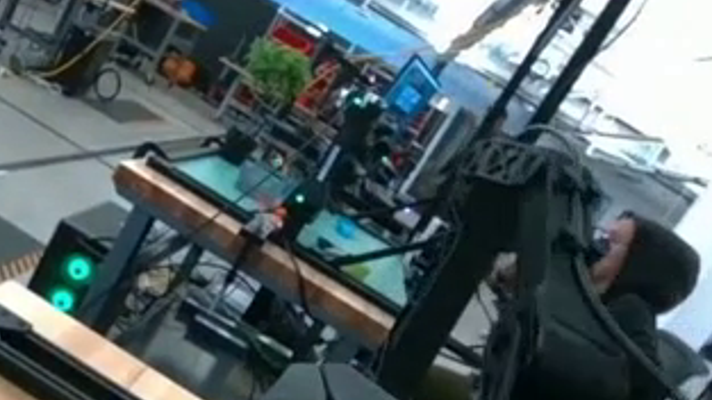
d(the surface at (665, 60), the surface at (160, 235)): 457.3 centimeters
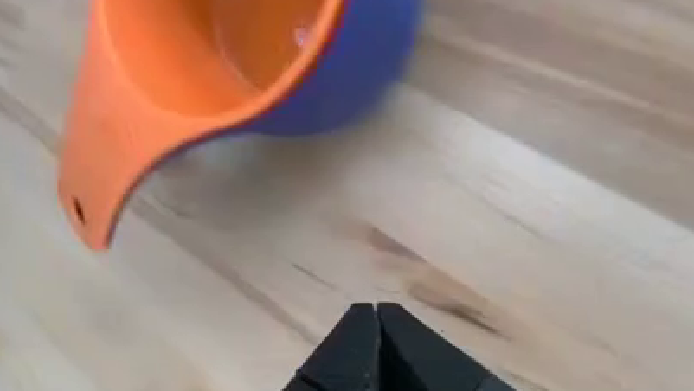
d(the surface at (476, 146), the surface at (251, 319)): 10.3 centimeters
